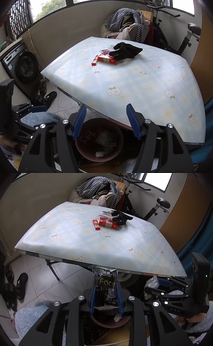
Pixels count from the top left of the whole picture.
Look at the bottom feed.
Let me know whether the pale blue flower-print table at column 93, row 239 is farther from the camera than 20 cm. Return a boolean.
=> True
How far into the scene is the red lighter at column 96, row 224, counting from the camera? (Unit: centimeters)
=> 34.2 cm.
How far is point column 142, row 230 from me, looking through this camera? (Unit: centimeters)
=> 45.3 cm.
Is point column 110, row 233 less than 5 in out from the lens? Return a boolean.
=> False
